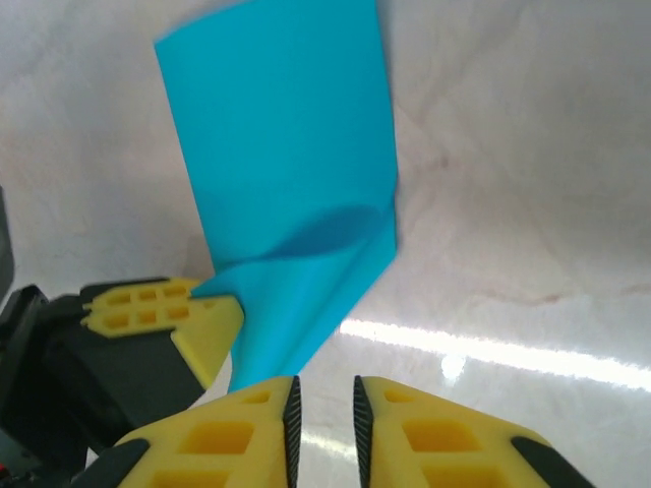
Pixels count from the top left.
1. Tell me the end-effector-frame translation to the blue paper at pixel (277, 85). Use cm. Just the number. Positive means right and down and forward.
[-1.9, -6.0, 10.0]
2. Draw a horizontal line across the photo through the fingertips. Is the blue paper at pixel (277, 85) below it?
no
